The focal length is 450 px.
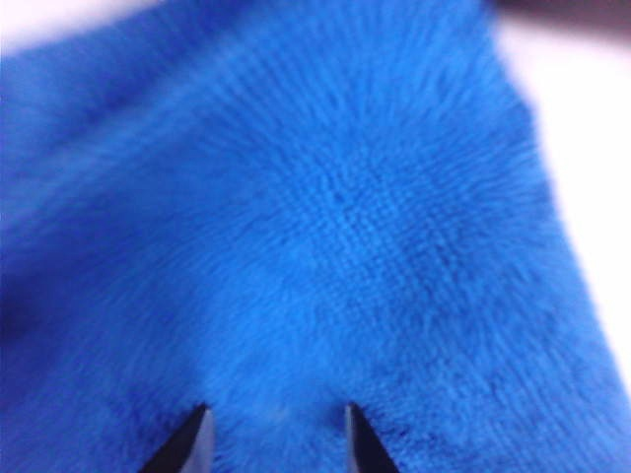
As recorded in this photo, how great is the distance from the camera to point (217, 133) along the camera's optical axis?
109 mm

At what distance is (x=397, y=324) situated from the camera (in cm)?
12.1

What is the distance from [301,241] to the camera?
116mm

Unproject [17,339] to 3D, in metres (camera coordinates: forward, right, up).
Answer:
(0.108, -0.073, -0.025)

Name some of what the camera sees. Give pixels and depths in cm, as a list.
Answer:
- rag (325, 218): 11.6 cm

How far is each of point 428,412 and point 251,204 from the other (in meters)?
0.074

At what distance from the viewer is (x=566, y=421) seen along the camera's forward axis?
123mm

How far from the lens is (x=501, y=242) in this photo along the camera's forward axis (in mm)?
118

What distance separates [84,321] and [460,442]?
0.343 feet

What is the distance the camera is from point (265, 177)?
113mm

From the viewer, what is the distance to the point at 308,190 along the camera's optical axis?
0.114 metres

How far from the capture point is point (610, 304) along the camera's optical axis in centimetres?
12.7

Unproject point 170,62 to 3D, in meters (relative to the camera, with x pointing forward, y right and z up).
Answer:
(0.104, -0.035, 0.040)

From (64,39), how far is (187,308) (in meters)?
0.068

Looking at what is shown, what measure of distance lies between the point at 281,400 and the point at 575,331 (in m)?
0.081
